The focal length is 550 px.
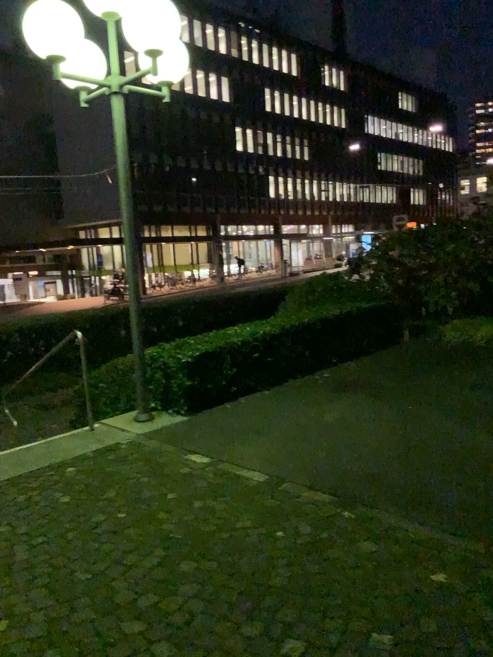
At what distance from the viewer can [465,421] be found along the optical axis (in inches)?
191

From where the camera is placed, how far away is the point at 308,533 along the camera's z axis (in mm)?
3014

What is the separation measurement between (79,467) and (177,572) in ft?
6.06

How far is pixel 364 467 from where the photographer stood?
393 centimetres

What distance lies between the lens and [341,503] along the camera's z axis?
133 inches

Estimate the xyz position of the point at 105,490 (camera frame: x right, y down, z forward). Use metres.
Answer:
(-0.97, 1.18, 3.81)

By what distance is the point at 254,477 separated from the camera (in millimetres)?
3875

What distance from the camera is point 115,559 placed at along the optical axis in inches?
114

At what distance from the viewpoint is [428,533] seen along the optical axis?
2.92 metres

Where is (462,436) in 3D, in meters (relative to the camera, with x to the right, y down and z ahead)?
(1.76, 0.93, 4.45)

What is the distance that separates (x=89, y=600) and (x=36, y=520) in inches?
41.5

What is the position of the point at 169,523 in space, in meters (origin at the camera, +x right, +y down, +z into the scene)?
(-0.45, 1.20, 3.25)

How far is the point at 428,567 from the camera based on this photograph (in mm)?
2604

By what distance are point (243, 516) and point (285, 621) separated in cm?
102

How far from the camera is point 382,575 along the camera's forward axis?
256 cm
